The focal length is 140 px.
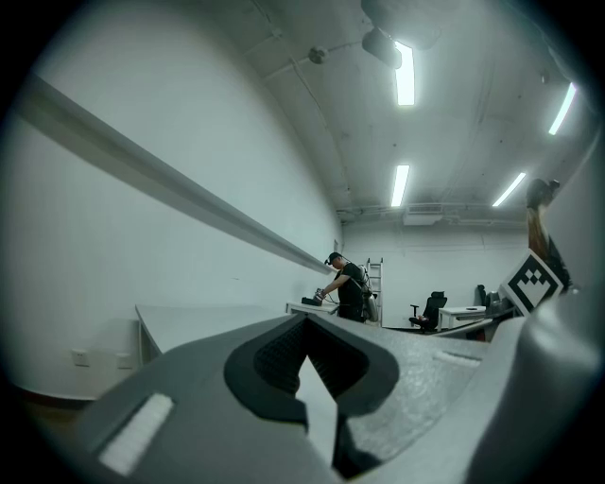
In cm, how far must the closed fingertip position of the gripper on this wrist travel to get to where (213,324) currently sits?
72.7

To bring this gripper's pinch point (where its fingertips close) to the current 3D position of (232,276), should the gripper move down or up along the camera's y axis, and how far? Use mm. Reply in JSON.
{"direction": "down", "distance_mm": 205}

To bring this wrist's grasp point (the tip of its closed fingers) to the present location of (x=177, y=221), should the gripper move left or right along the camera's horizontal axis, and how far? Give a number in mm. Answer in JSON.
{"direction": "left", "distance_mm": 769}

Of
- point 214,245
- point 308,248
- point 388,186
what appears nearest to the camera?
point 214,245

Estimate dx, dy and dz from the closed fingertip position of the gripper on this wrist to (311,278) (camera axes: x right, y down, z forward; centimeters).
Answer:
(14.5, 53.3, 228.9)

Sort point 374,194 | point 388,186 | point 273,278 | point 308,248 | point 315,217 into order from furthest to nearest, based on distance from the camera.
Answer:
point 374,194
point 388,186
point 315,217
point 308,248
point 273,278

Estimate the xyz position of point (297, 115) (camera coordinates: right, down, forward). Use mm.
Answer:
(-71, -1742, 1544)

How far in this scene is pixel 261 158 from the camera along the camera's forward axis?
3.978ft

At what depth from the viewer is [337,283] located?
5.667 feet

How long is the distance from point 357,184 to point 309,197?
4.714ft

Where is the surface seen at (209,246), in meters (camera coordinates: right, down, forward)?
(-0.654, 0.014, 0.899)

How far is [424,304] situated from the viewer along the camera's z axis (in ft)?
8.723

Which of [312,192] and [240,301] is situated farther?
[312,192]

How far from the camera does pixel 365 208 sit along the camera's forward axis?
3.326 meters

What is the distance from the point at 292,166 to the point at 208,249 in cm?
142.9

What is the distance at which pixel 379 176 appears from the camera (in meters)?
2.531

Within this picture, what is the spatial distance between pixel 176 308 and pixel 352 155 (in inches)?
117.19

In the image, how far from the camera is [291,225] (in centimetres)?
167.3

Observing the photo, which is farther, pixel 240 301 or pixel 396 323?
pixel 396 323

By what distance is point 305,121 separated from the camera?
1.621m

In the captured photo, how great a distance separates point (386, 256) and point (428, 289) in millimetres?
1373

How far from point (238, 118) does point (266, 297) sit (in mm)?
1698

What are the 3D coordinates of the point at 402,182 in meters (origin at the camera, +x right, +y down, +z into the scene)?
(1.638, -1.012, 1.962)

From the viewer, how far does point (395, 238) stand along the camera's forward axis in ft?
11.256

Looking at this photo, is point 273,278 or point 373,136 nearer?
point 273,278

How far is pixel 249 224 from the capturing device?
3.892ft

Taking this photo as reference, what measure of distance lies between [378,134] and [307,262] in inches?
92.40
